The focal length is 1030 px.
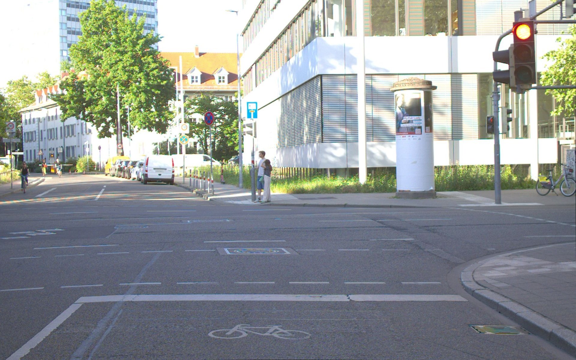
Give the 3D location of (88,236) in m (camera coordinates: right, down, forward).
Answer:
(-3.97, 1.20, 20.67)

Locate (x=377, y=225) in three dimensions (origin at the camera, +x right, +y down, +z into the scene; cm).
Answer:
(200, 108, 2258)

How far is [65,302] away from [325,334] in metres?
3.46

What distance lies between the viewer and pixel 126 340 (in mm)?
8818

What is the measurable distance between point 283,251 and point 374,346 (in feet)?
26.7

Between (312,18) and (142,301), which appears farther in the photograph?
(312,18)

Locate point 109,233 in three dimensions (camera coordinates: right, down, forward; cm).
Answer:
(-366, 117, 2130)

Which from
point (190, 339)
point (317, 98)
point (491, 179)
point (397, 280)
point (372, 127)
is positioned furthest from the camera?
point (317, 98)

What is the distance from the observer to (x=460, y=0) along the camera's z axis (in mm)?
47735

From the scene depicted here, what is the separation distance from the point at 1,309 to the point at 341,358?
177 inches

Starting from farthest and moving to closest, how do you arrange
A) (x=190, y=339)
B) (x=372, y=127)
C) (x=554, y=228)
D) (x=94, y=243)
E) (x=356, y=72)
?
(x=356, y=72)
(x=372, y=127)
(x=554, y=228)
(x=94, y=243)
(x=190, y=339)

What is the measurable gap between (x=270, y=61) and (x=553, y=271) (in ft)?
210

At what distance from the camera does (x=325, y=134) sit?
160ft

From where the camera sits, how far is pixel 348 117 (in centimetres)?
4714

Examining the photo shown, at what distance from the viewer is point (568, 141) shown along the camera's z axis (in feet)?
158

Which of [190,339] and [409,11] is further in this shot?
[409,11]

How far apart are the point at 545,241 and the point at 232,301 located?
355 inches

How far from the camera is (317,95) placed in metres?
50.9

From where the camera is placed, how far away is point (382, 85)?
155 feet

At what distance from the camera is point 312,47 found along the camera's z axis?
2139 inches

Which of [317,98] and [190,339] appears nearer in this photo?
[190,339]

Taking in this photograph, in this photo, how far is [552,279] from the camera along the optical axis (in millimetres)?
12620

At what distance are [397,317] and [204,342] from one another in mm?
2360
